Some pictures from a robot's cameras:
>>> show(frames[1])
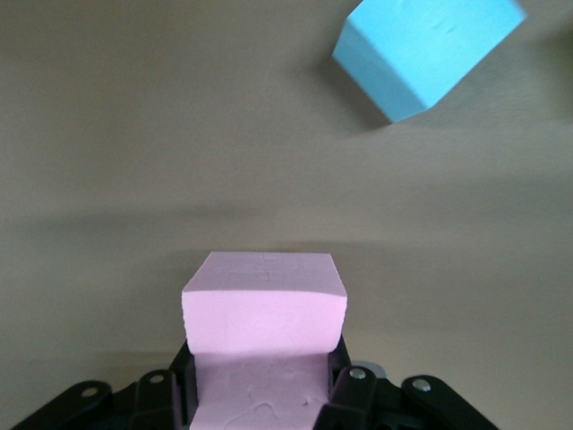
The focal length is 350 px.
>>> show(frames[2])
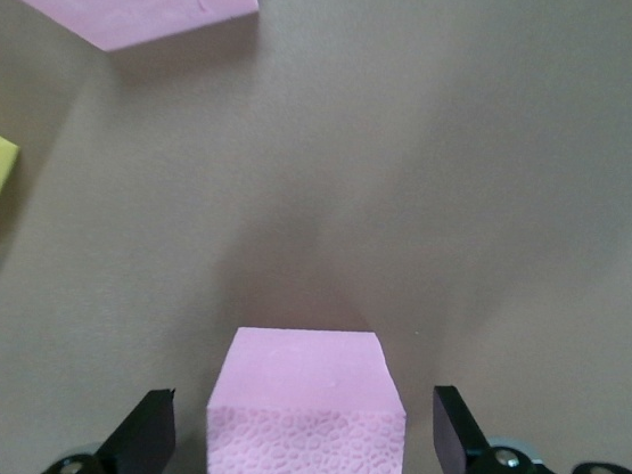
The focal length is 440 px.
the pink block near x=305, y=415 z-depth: 12.7 centimetres.
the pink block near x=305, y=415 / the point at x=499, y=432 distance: 12.1 centimetres.
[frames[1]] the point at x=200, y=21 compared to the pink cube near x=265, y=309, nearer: The pink cube near x=265, y=309.
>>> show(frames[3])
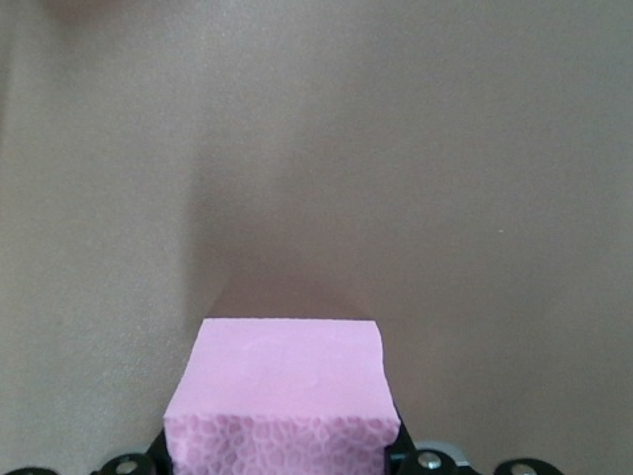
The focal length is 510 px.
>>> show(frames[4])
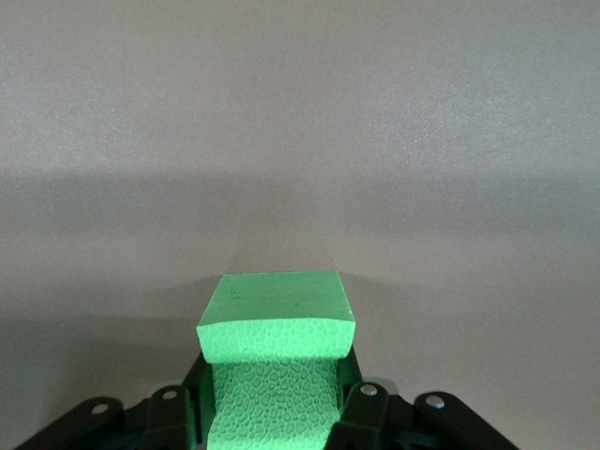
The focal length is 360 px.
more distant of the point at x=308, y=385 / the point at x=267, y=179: The point at x=267, y=179.
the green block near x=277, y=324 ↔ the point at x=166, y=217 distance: 9.1 centimetres.
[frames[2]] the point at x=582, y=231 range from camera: 18.5 centimetres.
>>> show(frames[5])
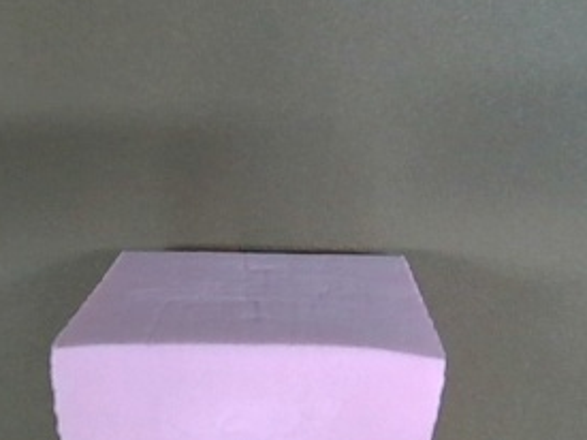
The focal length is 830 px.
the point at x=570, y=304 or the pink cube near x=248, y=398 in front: The pink cube near x=248, y=398.
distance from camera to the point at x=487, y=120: 18.7 centimetres.
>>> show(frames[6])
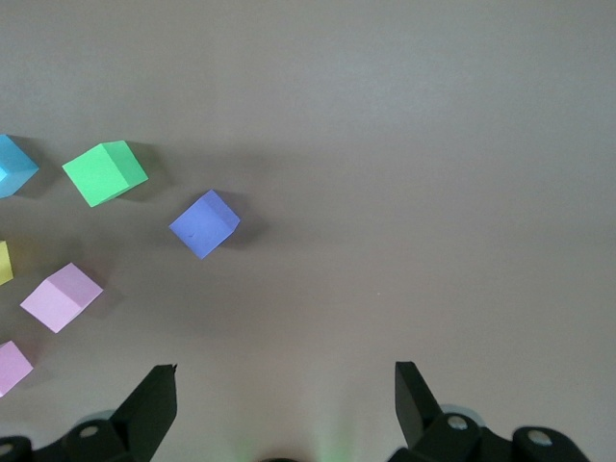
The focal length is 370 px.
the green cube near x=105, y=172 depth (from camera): 45.8 centimetres.
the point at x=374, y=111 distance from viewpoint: 49.3 centimetres.
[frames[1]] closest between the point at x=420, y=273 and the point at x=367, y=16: The point at x=367, y=16.
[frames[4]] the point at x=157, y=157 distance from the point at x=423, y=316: 16.1 centimetres.
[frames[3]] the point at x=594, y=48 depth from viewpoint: 16.3 centimetres.
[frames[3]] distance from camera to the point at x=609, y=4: 16.1 centimetres.
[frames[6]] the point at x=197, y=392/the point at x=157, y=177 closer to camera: The point at x=157, y=177.
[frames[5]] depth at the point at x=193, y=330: 13.0 centimetres.
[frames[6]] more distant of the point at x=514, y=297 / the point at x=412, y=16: The point at x=514, y=297.
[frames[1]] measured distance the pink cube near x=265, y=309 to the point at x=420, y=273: 15.6 centimetres.
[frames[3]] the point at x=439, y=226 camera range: 17.4 centimetres.
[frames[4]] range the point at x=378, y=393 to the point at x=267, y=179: 11.1 centimetres.
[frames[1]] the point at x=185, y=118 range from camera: 22.7 centimetres.
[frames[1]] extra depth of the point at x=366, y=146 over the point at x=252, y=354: 10.2 centimetres.
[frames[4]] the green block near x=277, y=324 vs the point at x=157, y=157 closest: The green block near x=277, y=324.
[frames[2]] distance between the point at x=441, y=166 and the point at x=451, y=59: 4.3 centimetres.
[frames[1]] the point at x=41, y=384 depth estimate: 25.9 centimetres.
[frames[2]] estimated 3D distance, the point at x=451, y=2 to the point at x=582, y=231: 11.0 centimetres.
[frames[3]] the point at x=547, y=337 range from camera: 18.3 centimetres.
